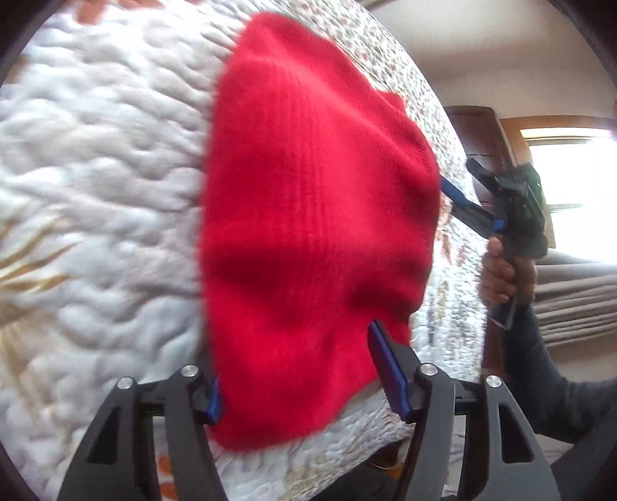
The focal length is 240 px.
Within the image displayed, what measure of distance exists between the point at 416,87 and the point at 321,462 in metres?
0.585

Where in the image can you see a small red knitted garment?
(309, 231)

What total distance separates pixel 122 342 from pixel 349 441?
26.8 cm

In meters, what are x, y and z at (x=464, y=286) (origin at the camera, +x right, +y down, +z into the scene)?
(0.446, 0.071, 0.569)

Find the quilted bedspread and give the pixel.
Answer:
[96,193]

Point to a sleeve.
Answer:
(548, 385)

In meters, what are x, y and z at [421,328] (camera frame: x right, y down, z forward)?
(0.181, 0.107, 0.338)

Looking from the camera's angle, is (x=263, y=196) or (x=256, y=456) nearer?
(x=263, y=196)

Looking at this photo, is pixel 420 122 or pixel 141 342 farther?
pixel 420 122

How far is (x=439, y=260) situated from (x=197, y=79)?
46.6 cm

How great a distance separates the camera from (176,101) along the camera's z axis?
97 mm

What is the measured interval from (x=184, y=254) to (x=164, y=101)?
9.2 cm

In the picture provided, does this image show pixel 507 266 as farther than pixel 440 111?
No

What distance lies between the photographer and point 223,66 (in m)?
0.104

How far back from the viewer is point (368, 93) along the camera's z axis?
0.549 feet

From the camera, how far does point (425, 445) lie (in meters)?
0.041

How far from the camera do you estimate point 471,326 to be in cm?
60.3

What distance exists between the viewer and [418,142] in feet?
0.639

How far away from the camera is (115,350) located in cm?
8.6

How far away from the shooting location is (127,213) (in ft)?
0.303
